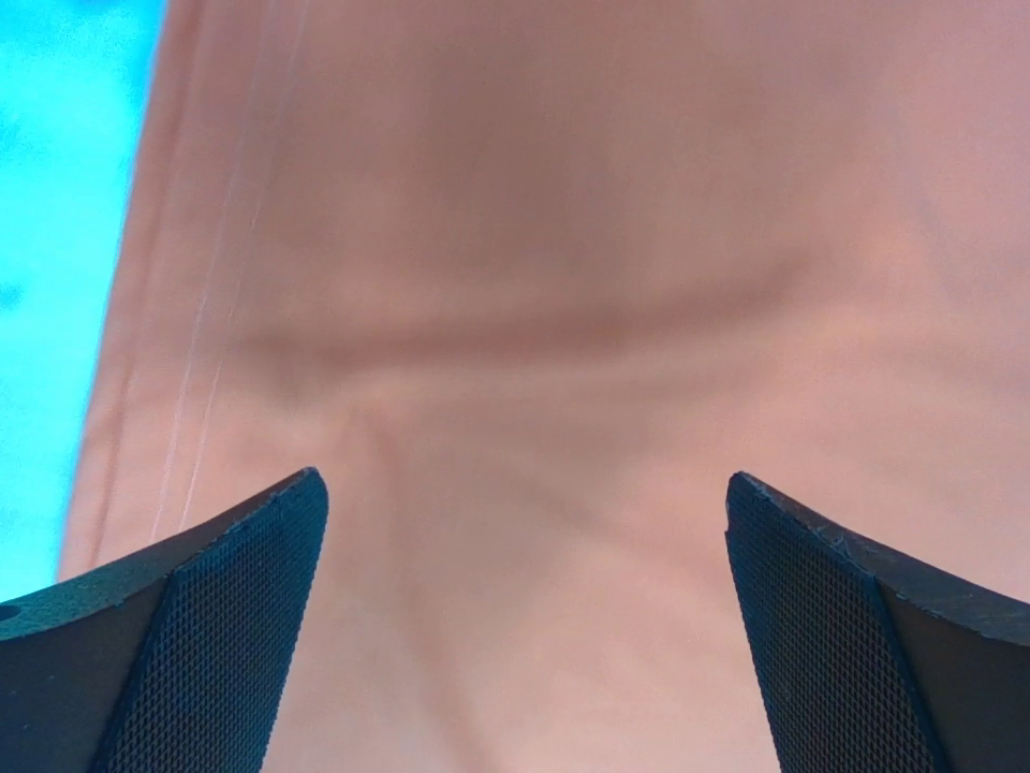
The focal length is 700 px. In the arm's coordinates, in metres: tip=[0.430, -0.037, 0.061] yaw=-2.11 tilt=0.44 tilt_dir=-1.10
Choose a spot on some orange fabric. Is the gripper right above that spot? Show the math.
Orange fabric: at (573, 256)
Going straight down, the gripper lands at: (485, 386)
Offset right in the image ≈ 0.023 m
Offset up in the image ≈ 0.035 m
Image right, in the arm's axes = (cos(yaw), sin(yaw)) = (cos(-2.11), sin(-2.11)) = (-0.513, -0.858)
Image up, in the arm's axes = (-sin(yaw), cos(yaw)) = (0.858, -0.513)
Move = offset right * image right + offset up * image up = 0.023 * (-0.513, -0.858) + 0.035 * (0.858, -0.513) = (0.018, -0.038) m
New position = tip + move = (0.430, -0.037) + (0.018, -0.038) = (0.448, -0.075) m
Length of the move = sqrt(0.018^2 + (-0.038)^2) = 0.042 m
Lined up (within 0.02 m)? 0.042 >= 0.02, so no
